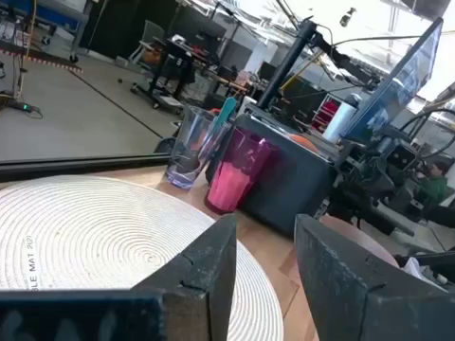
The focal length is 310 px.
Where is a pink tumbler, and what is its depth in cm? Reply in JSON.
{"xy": [249, 150], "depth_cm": 56.9}
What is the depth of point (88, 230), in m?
0.367
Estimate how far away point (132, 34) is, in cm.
494.0
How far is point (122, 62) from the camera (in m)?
5.162
